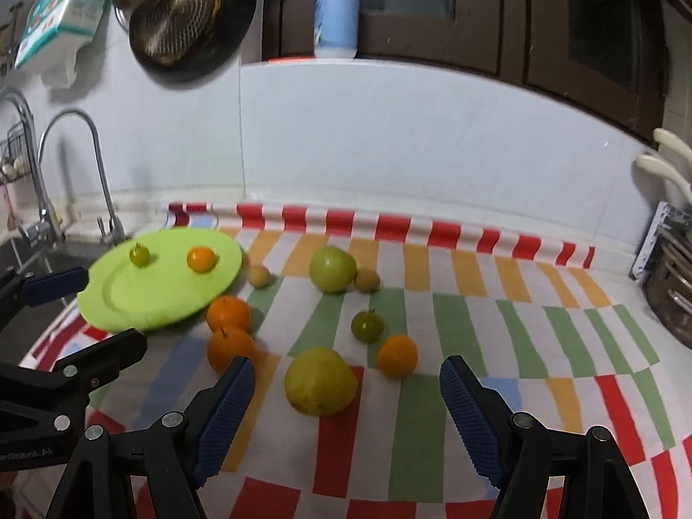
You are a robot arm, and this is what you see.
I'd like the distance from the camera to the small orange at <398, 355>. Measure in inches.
Close to 8.6 inches.
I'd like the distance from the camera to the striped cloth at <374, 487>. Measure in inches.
Close to 6.1 inches.
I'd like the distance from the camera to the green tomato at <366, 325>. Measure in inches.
Close to 9.9 inches.
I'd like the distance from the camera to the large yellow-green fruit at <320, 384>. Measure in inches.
Close to 7.0 inches.
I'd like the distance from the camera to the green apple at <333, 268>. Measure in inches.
Close to 11.6 inches.
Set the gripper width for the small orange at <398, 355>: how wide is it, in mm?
Roughly 31 millimeters.
